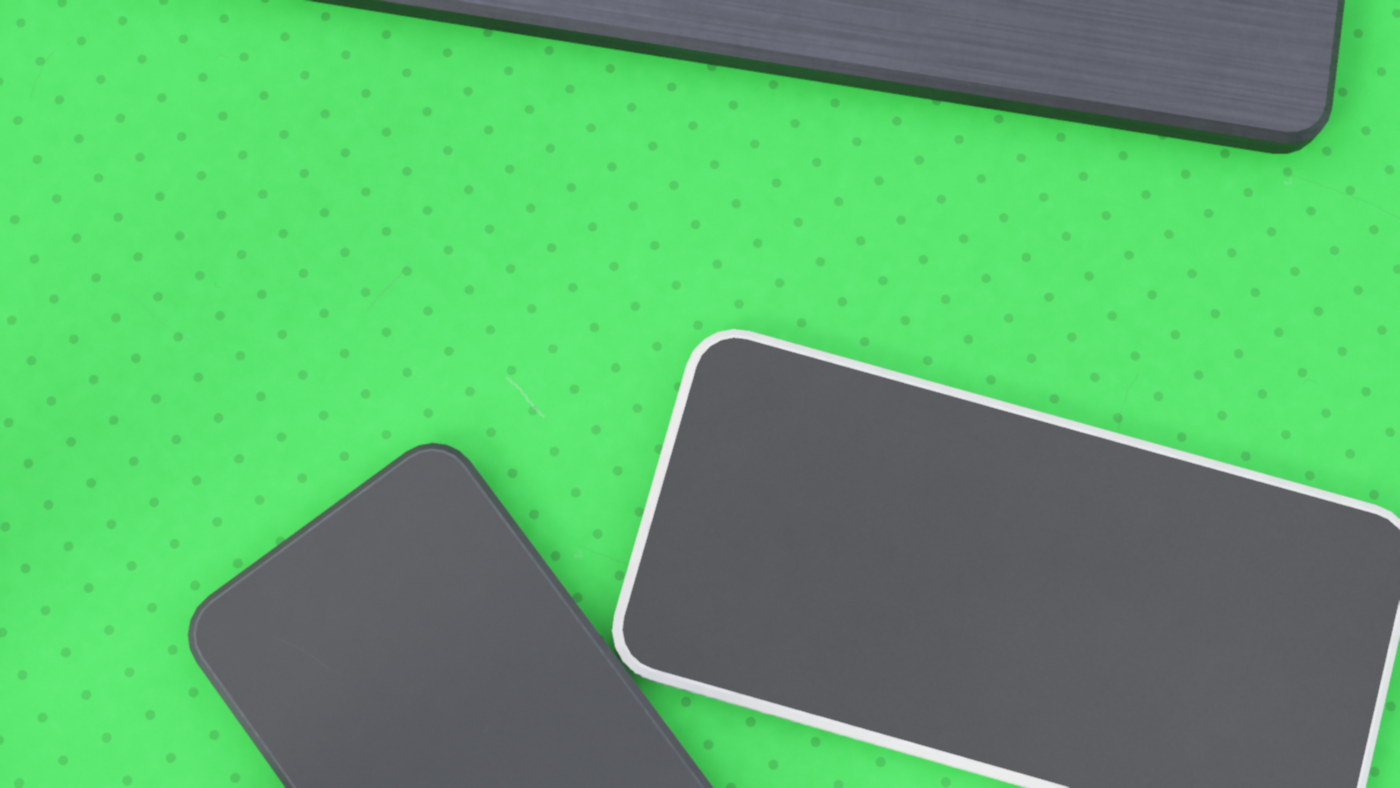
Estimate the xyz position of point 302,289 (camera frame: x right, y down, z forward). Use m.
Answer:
(-0.084, -0.022, 0.490)

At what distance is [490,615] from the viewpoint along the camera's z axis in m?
0.469

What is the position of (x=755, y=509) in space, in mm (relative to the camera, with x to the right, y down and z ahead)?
(11, 24, 474)

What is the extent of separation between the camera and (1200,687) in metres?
0.468

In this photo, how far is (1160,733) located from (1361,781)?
4.1 centimetres

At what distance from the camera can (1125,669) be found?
0.468 m

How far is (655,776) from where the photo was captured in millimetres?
464

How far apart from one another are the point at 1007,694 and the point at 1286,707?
5.7cm

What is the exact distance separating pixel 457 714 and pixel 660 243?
0.108 meters

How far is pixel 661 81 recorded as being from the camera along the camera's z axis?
499mm

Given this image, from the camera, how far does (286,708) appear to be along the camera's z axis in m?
0.466

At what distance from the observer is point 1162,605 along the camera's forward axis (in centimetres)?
47.1

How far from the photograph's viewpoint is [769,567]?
472mm

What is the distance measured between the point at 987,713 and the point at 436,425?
0.129m

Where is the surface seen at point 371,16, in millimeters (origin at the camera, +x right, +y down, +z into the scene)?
(-71, -82, 501)

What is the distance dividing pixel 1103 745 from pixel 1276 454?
0.240 ft

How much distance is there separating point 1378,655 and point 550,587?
169 mm

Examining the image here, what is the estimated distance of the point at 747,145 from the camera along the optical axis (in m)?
0.496
